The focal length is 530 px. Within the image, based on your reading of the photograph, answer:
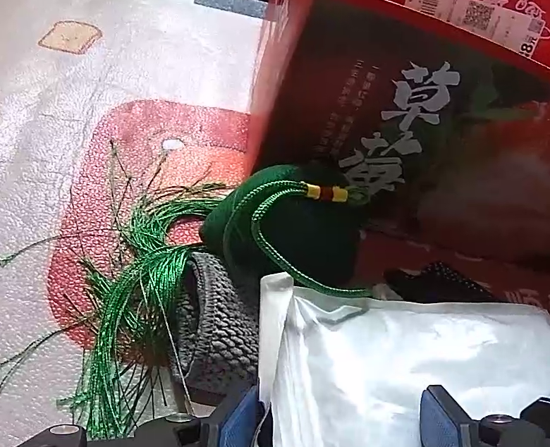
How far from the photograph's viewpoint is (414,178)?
0.867 feet

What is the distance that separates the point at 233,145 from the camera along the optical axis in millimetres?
317

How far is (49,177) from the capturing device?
0.26 metres

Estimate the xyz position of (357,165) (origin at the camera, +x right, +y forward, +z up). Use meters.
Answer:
(0.041, 0.260, 0.029)

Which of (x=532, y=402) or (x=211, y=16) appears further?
(x=211, y=16)

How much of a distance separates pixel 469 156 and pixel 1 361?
23.6 centimetres

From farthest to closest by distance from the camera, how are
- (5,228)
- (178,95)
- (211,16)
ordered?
1. (211,16)
2. (178,95)
3. (5,228)

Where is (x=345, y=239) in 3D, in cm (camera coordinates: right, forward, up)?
(3.0, 22.4, -0.7)

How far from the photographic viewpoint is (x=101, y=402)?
19.3cm

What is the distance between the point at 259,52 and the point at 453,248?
190 mm

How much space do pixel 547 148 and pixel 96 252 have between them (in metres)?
0.23

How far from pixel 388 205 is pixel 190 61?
0.19m

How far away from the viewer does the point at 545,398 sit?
16.1 cm

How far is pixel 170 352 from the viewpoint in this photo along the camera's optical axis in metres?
0.21

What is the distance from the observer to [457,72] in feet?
0.71

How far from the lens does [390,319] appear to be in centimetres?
18.8

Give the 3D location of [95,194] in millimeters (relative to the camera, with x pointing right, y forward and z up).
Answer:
(-93, 263, 16)

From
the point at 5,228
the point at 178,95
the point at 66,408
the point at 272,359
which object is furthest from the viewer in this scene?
the point at 178,95

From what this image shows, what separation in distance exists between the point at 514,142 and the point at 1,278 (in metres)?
0.25

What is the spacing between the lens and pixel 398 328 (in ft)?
0.60

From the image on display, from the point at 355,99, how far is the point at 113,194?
0.428 ft

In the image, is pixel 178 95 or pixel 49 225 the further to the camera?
pixel 178 95

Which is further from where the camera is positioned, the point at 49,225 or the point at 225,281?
the point at 49,225
